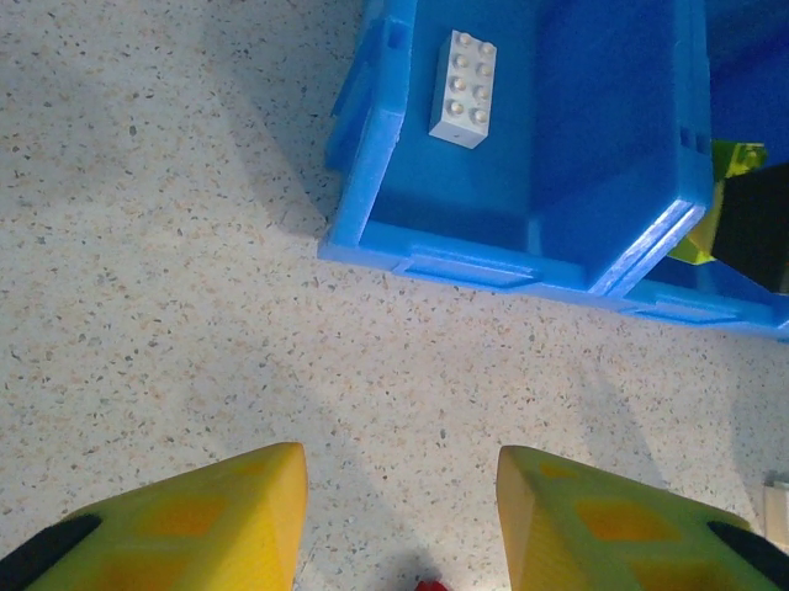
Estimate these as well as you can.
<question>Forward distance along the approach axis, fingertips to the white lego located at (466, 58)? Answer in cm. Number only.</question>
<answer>26</answer>
